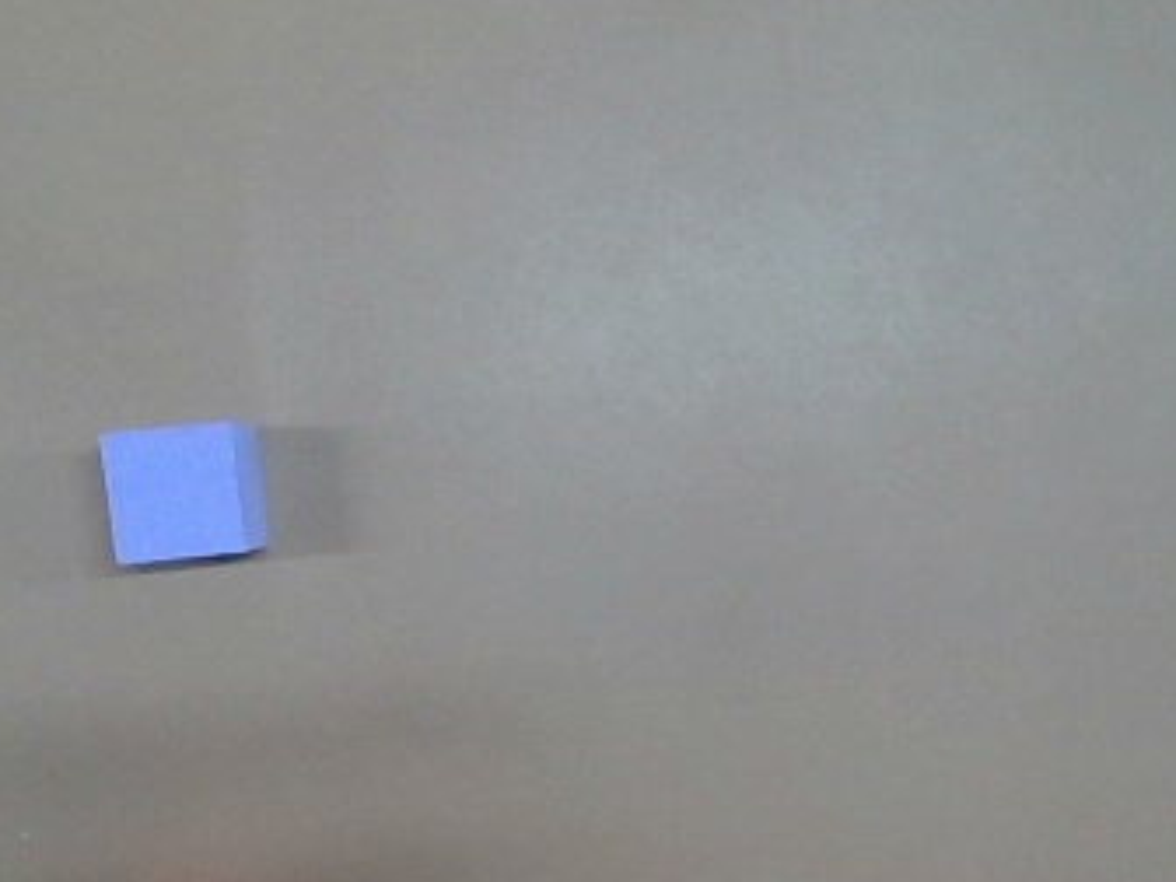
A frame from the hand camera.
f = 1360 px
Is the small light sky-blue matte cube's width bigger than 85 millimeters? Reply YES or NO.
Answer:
NO
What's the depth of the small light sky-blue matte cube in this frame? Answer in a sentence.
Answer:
The estimated depth of the small light sky-blue matte cube from the camera is 616 millimeters.
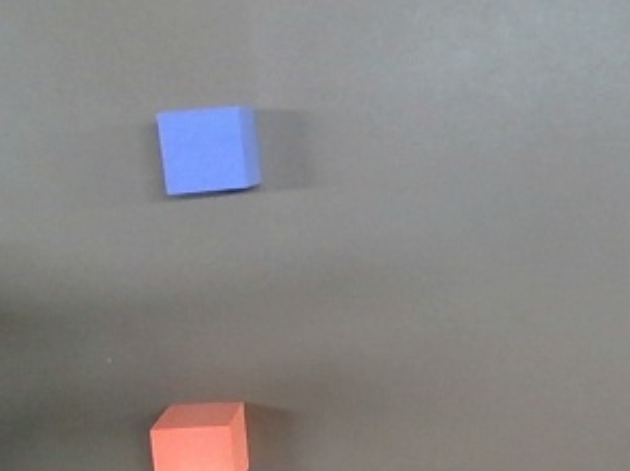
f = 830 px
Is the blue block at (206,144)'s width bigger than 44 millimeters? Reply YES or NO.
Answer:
YES
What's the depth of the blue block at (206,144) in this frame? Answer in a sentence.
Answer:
The estimated depth of the blue block at (206,144) from the camera is 605 millimeters.
